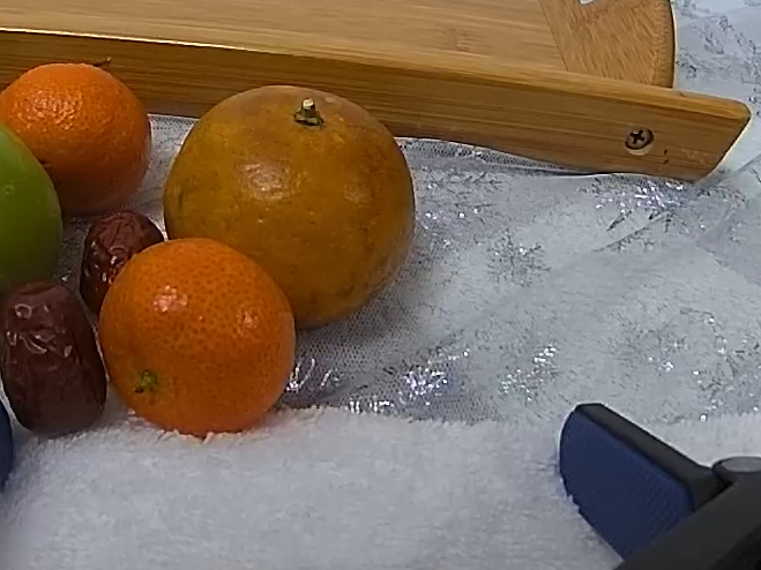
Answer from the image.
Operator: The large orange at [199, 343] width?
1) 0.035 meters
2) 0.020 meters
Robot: 1
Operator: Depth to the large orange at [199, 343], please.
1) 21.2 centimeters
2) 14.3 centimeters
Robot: 2
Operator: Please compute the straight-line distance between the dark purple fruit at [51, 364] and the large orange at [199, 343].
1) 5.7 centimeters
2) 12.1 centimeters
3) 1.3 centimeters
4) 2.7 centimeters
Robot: 4
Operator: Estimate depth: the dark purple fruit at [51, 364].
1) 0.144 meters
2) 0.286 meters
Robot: 1
